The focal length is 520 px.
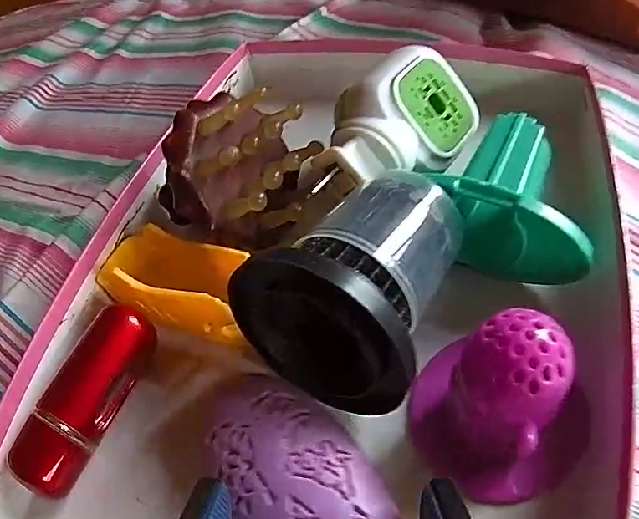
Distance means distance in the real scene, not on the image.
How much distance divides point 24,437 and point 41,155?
9.10 inches

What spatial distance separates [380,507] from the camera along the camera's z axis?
0.113 meters

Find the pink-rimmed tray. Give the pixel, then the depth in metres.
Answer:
[621, 272], 0.144 metres

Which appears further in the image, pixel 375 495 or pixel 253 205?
pixel 253 205

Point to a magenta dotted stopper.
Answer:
(503,405)

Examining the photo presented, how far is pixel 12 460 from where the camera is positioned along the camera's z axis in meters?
0.138

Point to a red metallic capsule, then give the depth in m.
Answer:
(85, 397), 0.152 m

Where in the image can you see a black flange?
(336, 322)

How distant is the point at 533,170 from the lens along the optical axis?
17.4cm

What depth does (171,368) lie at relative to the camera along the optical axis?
0.580 feet

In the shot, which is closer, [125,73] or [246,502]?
[246,502]

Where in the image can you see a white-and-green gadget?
[420,113]

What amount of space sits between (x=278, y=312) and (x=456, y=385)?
52 mm

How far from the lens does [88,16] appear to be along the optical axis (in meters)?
0.467

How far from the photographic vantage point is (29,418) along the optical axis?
5.75 inches

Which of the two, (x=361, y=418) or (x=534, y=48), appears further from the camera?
(x=534, y=48)

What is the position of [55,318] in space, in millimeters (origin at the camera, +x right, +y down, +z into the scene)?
(-96, 18, 169)

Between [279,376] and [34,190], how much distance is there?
0.736 feet

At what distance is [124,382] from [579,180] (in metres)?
0.200

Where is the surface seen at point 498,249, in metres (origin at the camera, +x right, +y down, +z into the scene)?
(0.059, -0.005, 0.165)

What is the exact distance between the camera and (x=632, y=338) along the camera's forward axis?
0.409 feet

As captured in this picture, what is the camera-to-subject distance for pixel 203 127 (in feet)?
0.579
